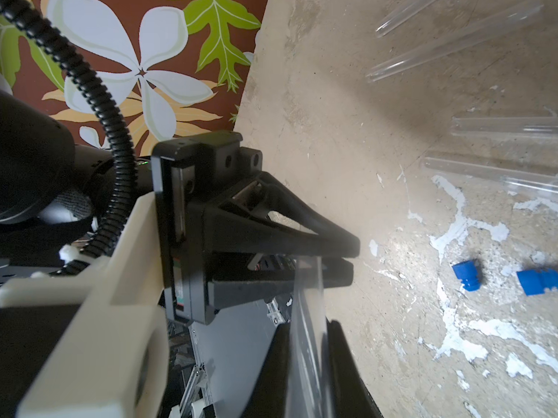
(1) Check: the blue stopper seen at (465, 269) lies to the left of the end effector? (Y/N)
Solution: N
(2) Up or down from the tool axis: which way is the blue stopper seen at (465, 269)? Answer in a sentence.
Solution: It's down in the gripper's frame.
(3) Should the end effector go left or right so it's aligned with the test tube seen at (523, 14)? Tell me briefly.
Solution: Looks like right.
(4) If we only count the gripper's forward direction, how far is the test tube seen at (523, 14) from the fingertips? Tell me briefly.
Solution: 15.8 cm or so.
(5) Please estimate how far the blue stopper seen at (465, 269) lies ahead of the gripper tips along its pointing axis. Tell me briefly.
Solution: 9.1 cm or so.
